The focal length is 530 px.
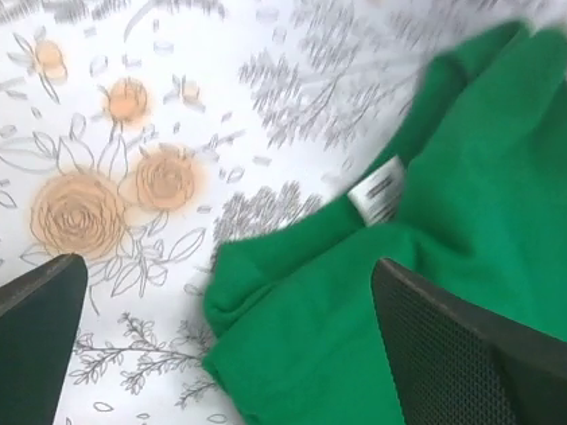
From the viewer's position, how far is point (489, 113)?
0.258 m

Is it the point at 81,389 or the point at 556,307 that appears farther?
the point at 556,307

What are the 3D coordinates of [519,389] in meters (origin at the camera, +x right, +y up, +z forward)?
(0.033, -0.025, 0.078)

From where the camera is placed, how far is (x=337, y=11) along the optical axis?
0.274 m

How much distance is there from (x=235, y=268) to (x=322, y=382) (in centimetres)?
6.3

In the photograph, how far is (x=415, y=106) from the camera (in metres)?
0.288

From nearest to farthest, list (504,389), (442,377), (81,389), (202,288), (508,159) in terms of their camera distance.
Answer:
(504,389) → (442,377) → (81,389) → (202,288) → (508,159)

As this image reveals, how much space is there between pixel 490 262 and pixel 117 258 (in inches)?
6.16

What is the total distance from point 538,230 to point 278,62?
16.2 centimetres

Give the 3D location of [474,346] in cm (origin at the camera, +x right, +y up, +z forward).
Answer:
(3.2, -2.2, 9.1)

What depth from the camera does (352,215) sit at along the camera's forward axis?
26.1 cm

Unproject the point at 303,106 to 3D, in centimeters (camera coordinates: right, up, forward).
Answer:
(1.0, 5.2, 26.3)

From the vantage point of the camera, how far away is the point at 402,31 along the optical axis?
289 millimetres

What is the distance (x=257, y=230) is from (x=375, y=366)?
0.269 ft

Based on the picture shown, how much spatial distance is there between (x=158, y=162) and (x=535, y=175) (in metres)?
0.191

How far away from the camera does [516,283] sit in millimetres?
235

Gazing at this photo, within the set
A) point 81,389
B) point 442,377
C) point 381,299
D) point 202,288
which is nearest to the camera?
point 442,377

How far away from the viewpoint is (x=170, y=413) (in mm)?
229

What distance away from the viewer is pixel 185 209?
9.33 inches

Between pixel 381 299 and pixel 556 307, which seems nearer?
pixel 381 299

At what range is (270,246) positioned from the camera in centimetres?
24.8

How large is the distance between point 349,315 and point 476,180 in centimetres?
8.0

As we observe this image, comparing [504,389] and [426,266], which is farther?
[426,266]
